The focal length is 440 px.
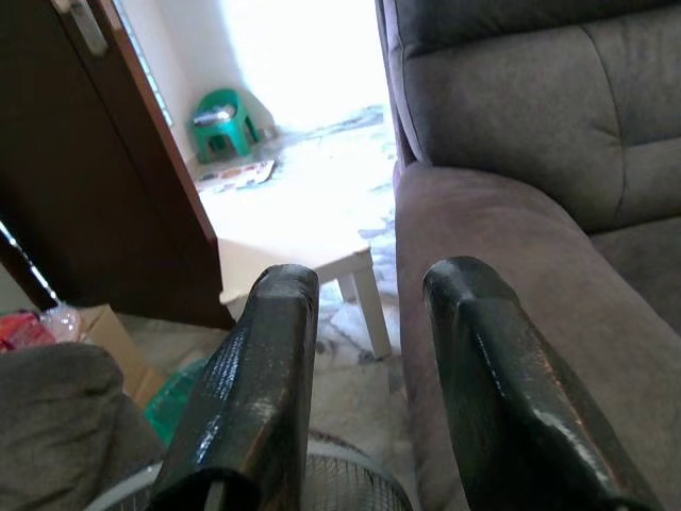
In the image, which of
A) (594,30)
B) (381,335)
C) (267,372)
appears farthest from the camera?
(381,335)

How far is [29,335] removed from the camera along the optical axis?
765 millimetres

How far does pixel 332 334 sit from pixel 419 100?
73.6 cm

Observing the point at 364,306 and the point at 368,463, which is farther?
the point at 364,306

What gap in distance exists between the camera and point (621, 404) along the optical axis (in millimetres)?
309

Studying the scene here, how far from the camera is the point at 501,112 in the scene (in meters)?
0.66

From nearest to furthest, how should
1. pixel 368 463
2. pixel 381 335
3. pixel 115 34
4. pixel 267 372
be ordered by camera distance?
pixel 267 372 < pixel 368 463 < pixel 115 34 < pixel 381 335

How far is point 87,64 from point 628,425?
1149 millimetres

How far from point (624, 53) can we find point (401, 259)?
0.47 m

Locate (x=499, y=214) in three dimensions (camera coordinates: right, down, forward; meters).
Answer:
(0.209, -0.054, 0.575)

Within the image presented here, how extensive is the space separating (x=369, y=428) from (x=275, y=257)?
439mm

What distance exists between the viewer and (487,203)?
1.982 ft

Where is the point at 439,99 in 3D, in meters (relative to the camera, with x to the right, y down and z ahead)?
(0.155, -0.250, 0.690)

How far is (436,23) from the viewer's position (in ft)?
2.19

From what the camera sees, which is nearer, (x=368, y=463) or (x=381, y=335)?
(x=368, y=463)

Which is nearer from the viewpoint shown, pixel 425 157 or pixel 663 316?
pixel 663 316

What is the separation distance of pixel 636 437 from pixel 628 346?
0.310 ft

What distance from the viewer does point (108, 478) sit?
1.595 ft

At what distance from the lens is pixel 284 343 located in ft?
0.22

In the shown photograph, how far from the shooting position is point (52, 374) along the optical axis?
489 mm

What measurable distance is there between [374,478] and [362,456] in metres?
0.02

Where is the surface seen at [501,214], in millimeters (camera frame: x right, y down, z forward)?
(211, -54, 575)

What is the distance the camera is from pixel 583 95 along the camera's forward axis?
653mm
